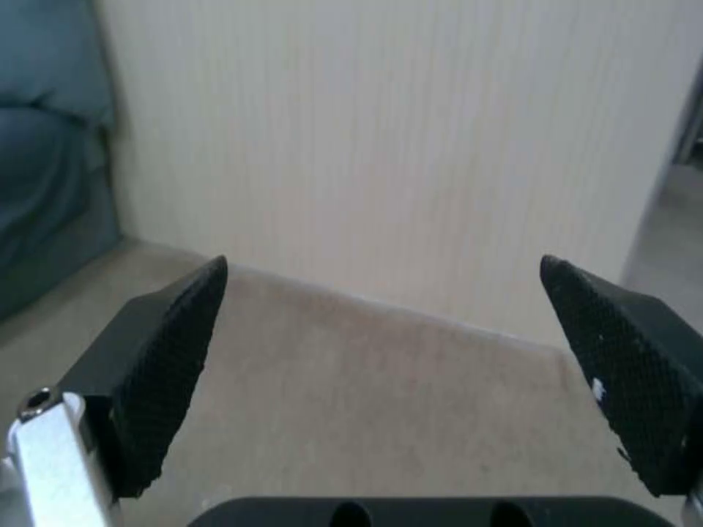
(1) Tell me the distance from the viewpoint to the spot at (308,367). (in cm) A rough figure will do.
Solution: 72 cm.
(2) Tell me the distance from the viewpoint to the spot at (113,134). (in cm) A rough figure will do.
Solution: 91 cm.
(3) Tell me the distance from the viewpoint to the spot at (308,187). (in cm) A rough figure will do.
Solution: 80 cm.
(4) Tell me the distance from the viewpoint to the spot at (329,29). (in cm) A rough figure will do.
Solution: 65 cm.
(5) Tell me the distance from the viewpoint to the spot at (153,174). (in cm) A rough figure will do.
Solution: 92 cm.
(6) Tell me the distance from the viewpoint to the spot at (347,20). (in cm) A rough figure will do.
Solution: 63 cm.
